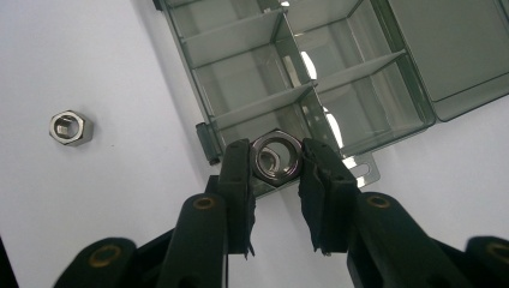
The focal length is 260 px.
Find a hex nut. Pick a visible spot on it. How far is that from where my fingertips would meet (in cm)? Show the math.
Where the fingertips would meet: at (274, 159), depth ≈ 11.2 cm
Hex nut: at (71, 127), depth ≈ 17.6 cm
Ahead = object depth - fingertip depth = 17.6 - 11.2 = 6.4 cm
Right of the fingertips ≈ -13.3 cm
Down from the fingertips ≈ -1.7 cm
Straight-line distance = sqrt(ahead^2 + right^2 + down^2) = sqrt(6.4^2 + (-13.3)^2 + (-1.7)^2) = 14.9 cm
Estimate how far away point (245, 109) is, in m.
0.149
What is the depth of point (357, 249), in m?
0.072
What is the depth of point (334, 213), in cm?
7.6
